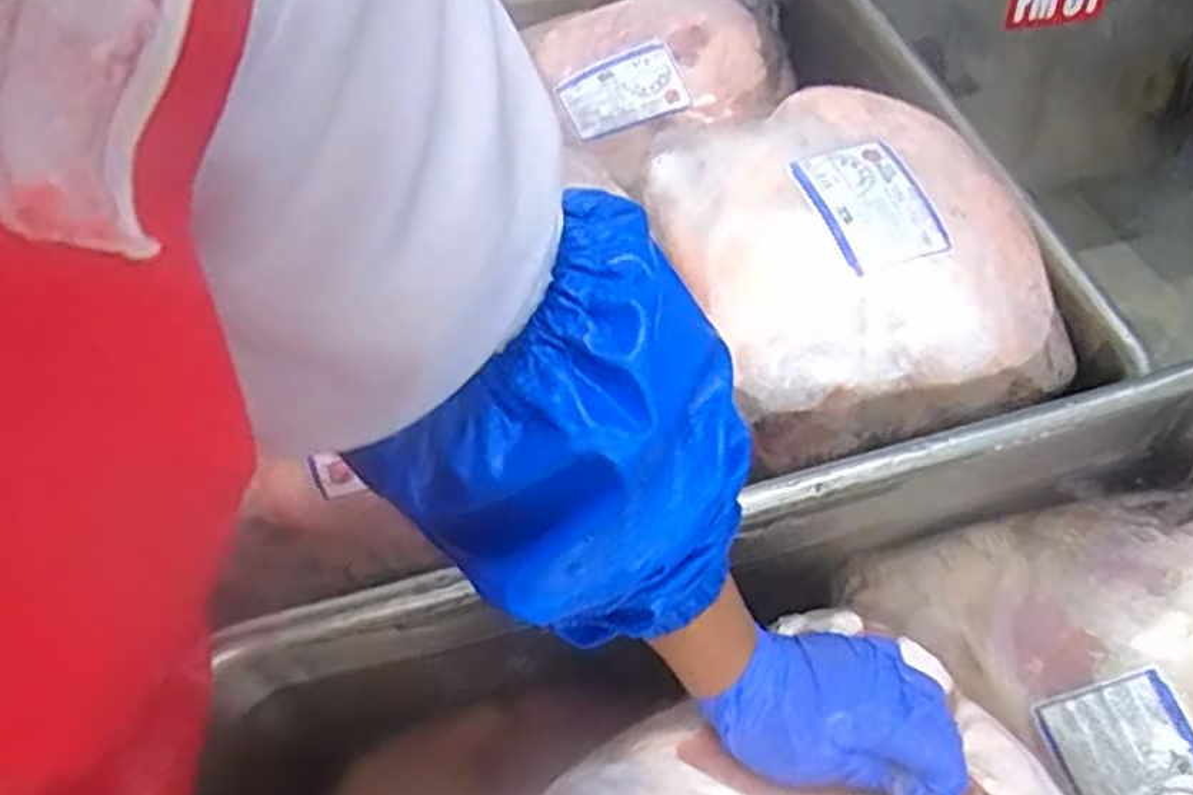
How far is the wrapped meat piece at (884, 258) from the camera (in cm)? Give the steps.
Edges: (795, 92), (920, 435)
Physical size ≈ 26.0 cm
Apparent size = √((920 - 795)² + (435 - 92)²) = 365 px
Focal length ≈ 940 px
Distance = focal length · physical size / apparent size = 940 · 26.0 / 365 = 67.0 cm
